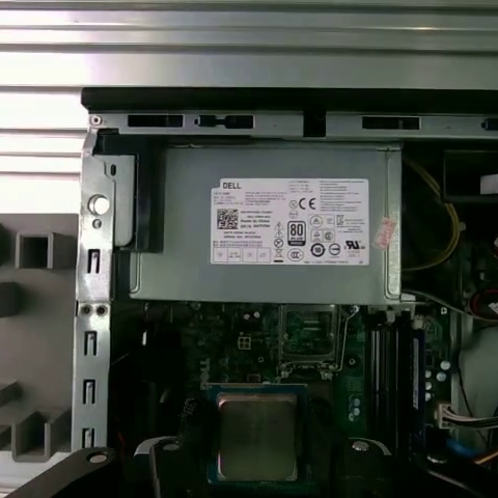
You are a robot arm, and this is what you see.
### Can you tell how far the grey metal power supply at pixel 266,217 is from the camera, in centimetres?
The camera is 20.3 centimetres from the grey metal power supply at pixel 266,217.

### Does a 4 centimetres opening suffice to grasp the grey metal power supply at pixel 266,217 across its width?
No

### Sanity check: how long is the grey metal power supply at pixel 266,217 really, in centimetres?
Somewhere around 11.6 centimetres.

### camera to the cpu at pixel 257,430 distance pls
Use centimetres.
That's 15.0 centimetres.

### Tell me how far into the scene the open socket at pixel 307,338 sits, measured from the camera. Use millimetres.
The open socket at pixel 307,338 sits about 341 millimetres away.

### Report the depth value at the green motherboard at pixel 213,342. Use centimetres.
Somewhere near 34.3 centimetres.

